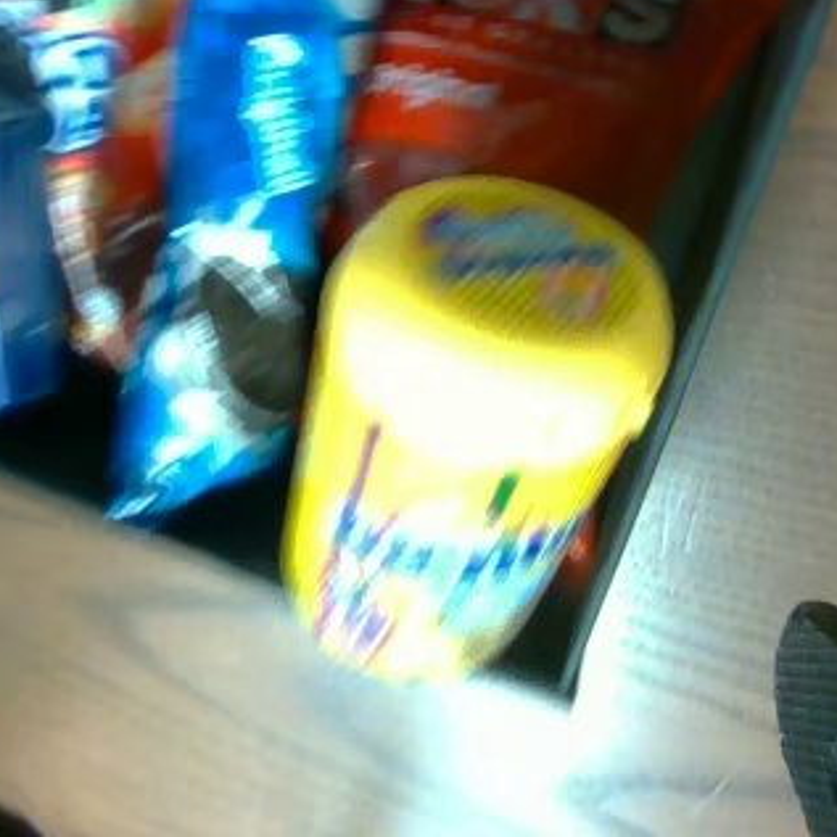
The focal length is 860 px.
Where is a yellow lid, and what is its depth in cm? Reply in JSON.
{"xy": [495, 312], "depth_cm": 12.6}
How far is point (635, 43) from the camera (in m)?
0.17
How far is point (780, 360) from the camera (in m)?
0.22
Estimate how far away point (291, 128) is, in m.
0.18
